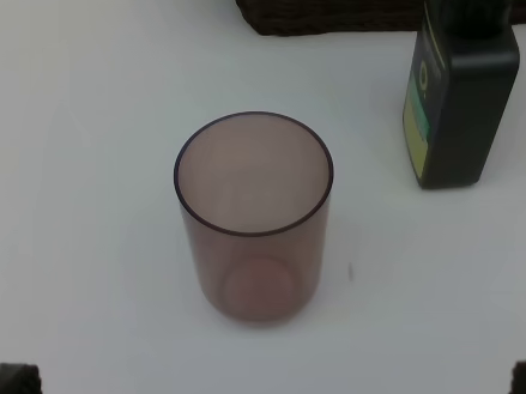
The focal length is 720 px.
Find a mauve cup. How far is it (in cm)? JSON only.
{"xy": [253, 171], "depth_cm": 36.3}
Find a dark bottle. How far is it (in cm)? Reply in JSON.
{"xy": [466, 60], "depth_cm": 35.6}
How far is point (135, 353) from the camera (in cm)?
37.6
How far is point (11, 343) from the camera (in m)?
0.377
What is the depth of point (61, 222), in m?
0.421
